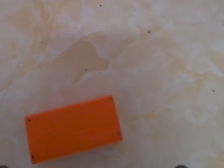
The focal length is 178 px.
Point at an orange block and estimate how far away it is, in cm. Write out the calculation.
Pixel: (73, 128)
Endpoints: (28, 140), (118, 118)
Apparent span = √((118 - 28)² + (140 - 118)²) = 93 px
Real span ≈ 6.1 cm
Depth = focal length × real span / apparent span = 178 × 6.1 / 93 = 11.7 cm
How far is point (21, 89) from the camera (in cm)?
13.5
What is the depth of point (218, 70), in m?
0.141
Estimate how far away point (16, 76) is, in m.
0.137
